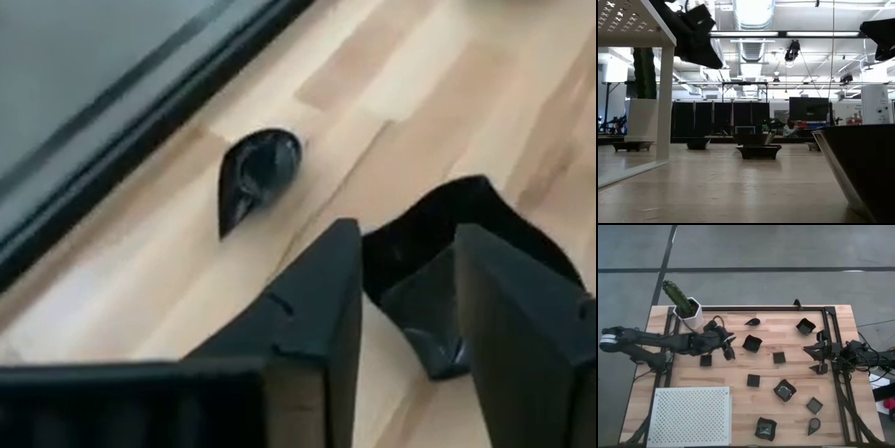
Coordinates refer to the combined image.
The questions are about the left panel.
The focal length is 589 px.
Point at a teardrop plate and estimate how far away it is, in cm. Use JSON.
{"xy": [256, 171], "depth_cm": 36.6}
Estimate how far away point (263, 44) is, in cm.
46.1
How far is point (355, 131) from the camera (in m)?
0.39
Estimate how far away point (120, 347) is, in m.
0.31
